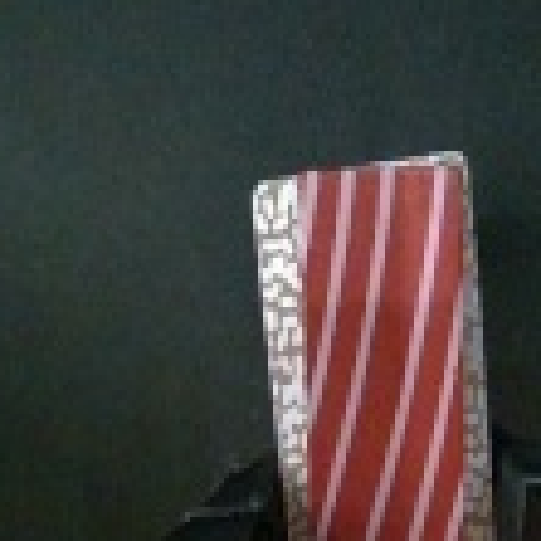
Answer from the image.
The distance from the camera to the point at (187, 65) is 19.8 centimetres.
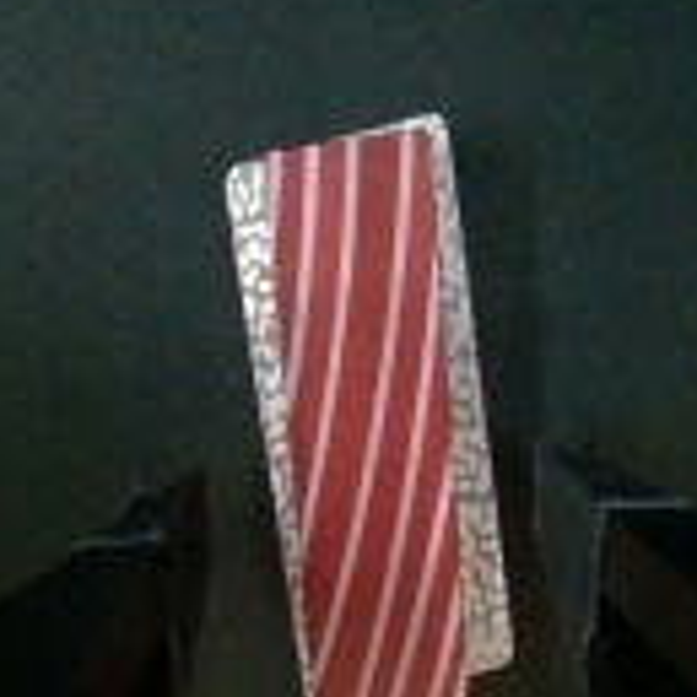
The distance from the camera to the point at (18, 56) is 16.5 centimetres.
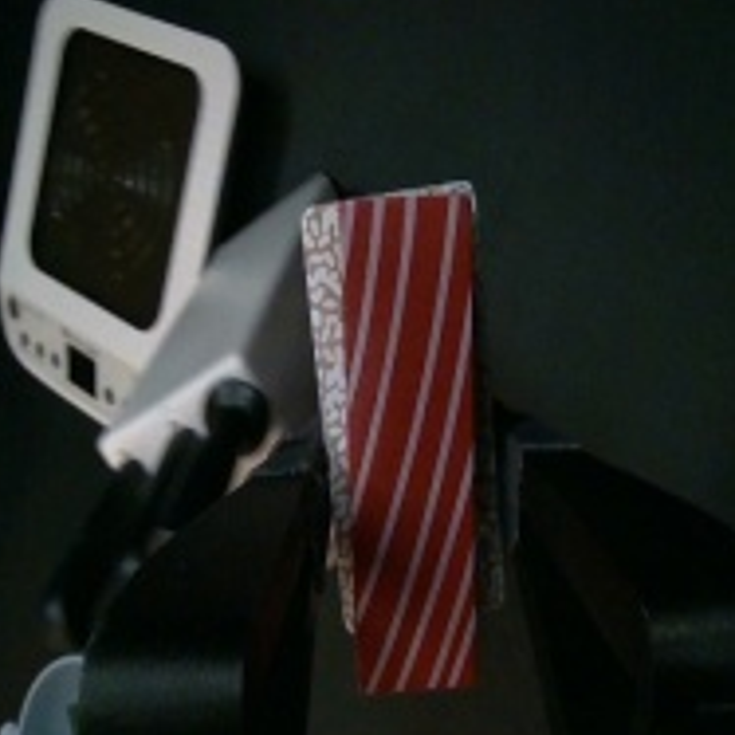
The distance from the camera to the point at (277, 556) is 8.8 centimetres.
